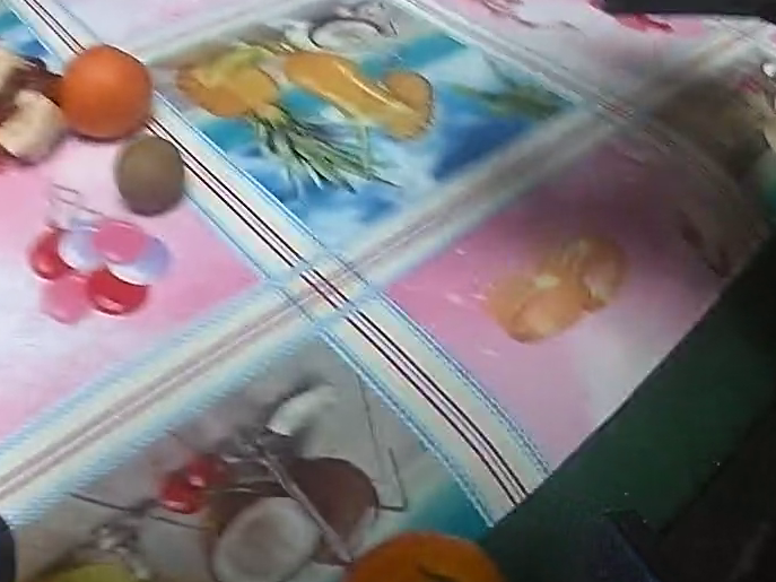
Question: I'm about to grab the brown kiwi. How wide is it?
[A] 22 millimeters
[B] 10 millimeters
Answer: [A] 22 millimeters

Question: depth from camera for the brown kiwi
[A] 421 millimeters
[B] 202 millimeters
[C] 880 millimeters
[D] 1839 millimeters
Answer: [B] 202 millimeters

